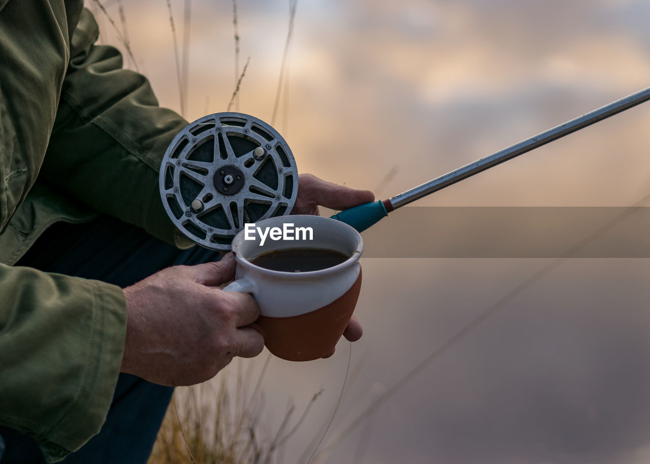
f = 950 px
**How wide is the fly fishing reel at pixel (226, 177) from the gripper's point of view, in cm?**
~10.3 centimeters

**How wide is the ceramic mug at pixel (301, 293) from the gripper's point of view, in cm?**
~9.4 centimeters

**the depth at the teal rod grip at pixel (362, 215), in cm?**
~71.8 centimeters

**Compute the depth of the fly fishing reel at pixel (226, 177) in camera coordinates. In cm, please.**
~70.8 centimeters

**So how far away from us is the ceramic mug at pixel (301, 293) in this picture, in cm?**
~63.7 centimeters

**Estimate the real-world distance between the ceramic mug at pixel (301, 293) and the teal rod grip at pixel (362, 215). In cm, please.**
~10.7 centimeters

